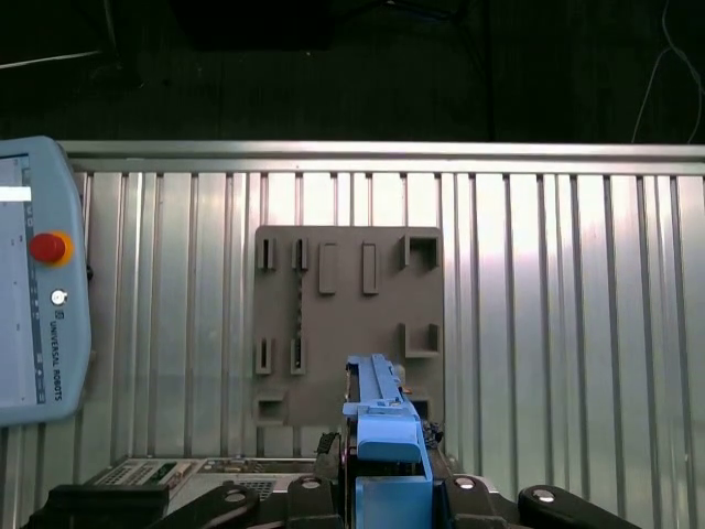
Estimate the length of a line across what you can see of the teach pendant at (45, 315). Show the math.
Physical span ≈ 29.1 cm
Edge pixels: (45, 137), (45, 421)
Span in pixels = 421 - 137 = 284 px
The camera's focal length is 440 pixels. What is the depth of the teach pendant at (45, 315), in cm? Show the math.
Distance = focal length * physical span / span in pixels = 440 * 29.1 / 284 = 45.1 cm
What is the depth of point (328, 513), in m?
0.094
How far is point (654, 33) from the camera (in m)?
1.374
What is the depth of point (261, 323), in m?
0.474
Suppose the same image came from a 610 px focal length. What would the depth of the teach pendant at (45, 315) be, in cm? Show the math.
Distance = focal length * physical span / span in pixels = 610 * 29.1 / 284 = 62.5 cm
